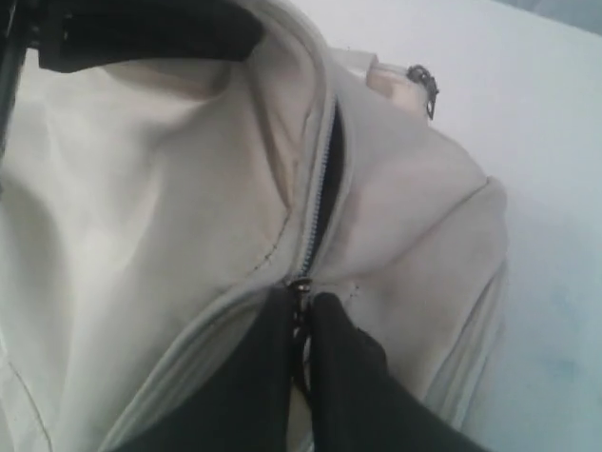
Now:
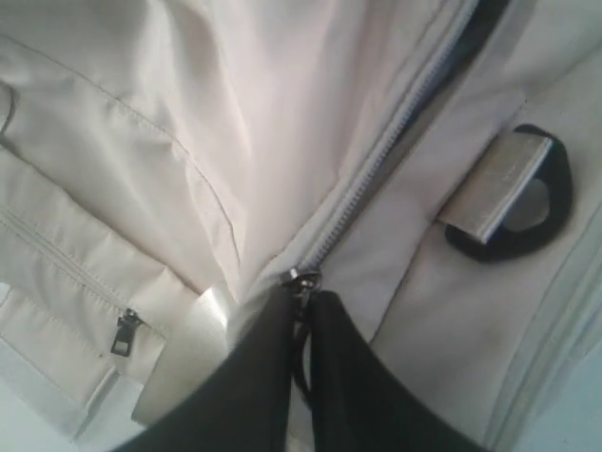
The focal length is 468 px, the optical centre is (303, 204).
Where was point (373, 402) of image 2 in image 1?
on the gripper
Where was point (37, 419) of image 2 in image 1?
out of view
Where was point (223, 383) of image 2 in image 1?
on the gripper
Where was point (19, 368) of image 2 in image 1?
out of view
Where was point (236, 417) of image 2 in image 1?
on the gripper
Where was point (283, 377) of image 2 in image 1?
on the gripper
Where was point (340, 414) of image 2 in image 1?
on the gripper
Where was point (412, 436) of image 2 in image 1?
on the gripper
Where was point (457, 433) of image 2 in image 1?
on the gripper
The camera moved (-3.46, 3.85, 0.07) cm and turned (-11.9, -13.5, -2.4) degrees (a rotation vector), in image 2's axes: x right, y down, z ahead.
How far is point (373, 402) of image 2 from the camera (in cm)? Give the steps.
In image 1: it moves with the camera, so can't triangulate
Estimated depth ~ 7.2 cm
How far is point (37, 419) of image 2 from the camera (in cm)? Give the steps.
In image 1: out of view, so can't triangulate
Estimated depth ~ 33.9 cm
